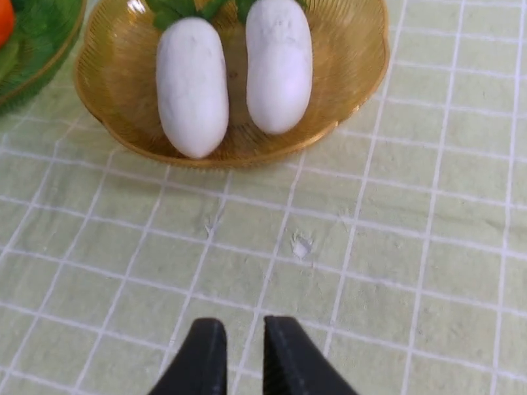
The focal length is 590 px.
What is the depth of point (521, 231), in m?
0.392
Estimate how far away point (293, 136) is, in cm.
44.8
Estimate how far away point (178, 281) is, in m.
0.402
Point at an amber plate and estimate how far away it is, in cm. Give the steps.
Position in the image: (345, 1)
Edges: (76, 65), (387, 65)
Size in the image = 387 - 76 = 311 px
Physical size ~ 24.1 cm
Distance from the camera = focal length * physical size / size in the image = 590 * 24.1 / 311 = 45.7 cm
